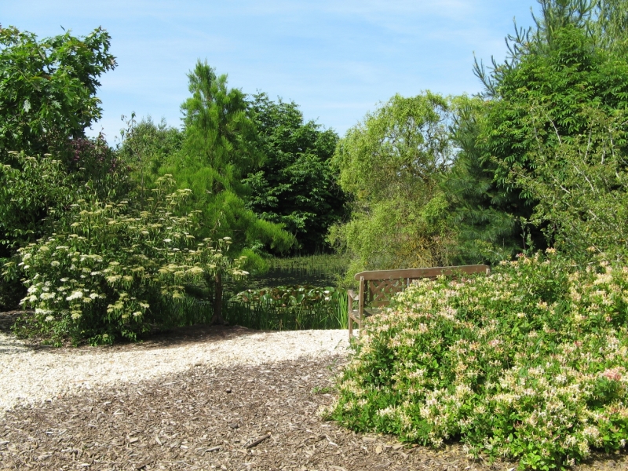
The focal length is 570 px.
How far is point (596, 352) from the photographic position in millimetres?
3506

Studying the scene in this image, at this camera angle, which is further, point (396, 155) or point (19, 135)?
point (396, 155)

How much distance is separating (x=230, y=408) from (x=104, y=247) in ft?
10.9

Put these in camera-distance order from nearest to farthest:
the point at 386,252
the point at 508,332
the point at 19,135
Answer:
the point at 508,332
the point at 19,135
the point at 386,252

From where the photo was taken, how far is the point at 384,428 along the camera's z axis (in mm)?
3453

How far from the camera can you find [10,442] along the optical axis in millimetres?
3787

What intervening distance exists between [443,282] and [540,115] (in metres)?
4.34

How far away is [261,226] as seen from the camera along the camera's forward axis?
8.58m

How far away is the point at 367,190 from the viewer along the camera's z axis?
14.9 m

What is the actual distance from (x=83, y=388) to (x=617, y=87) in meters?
8.93

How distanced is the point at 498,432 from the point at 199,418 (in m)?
2.02

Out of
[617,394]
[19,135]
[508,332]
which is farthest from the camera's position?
[19,135]

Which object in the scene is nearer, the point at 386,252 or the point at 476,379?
the point at 476,379

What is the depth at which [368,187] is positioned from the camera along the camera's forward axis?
48.5ft

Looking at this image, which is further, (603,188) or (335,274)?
(335,274)

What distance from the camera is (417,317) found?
406cm

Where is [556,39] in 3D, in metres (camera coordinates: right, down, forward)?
(4.24, -3.43, 10.02)

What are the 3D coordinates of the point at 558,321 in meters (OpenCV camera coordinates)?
(1.67, 0.59, 3.90)

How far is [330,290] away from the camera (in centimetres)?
1059

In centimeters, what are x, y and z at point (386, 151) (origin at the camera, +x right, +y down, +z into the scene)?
(181, -211, 1429)

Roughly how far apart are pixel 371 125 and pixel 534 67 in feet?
16.6

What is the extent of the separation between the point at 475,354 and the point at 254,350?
2972 mm

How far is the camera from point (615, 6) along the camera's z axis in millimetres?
15516
